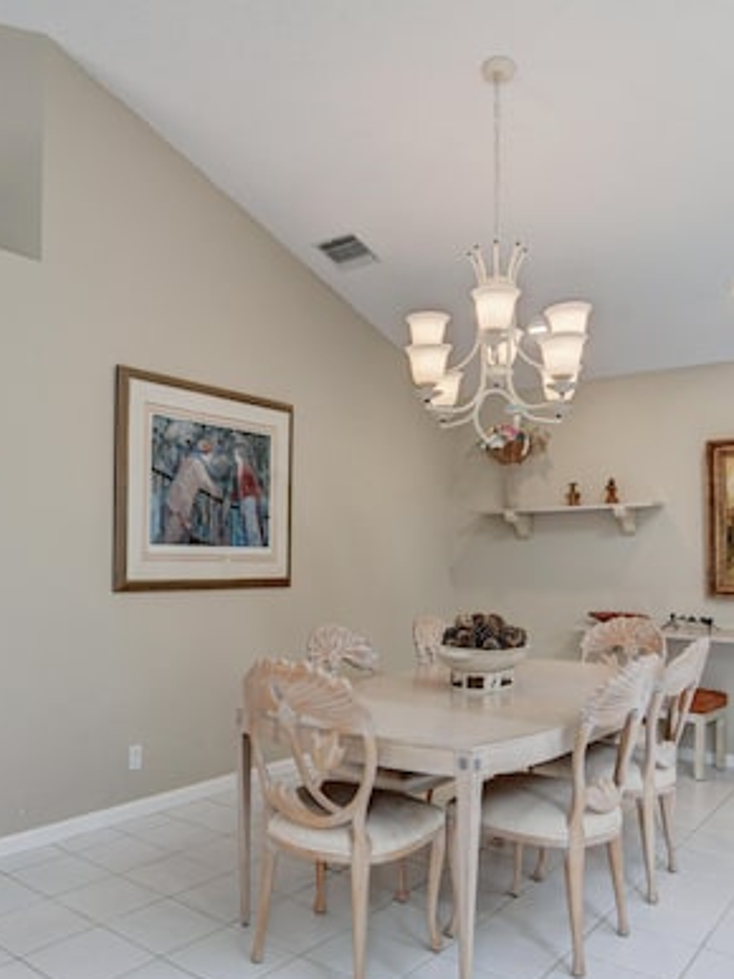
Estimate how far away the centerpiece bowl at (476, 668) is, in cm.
309.2
